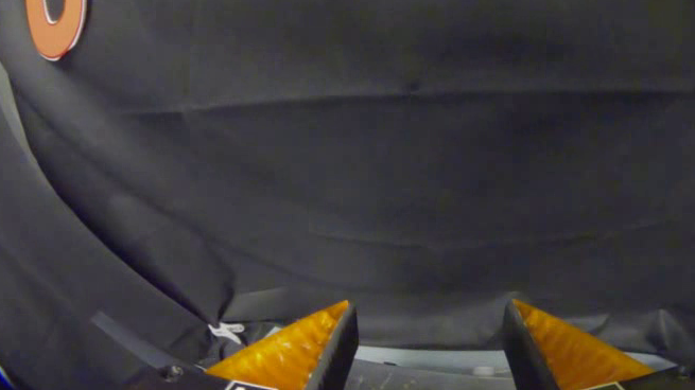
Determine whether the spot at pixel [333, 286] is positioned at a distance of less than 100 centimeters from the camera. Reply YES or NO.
YES.

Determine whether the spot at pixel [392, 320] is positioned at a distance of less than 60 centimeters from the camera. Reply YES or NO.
NO.

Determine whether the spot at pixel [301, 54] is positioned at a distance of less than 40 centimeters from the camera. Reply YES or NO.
YES.

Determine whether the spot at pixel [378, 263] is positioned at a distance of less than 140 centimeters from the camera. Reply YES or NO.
YES.

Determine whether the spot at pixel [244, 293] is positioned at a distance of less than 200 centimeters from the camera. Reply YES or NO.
YES.

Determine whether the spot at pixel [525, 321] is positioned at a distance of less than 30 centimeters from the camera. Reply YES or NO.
YES.

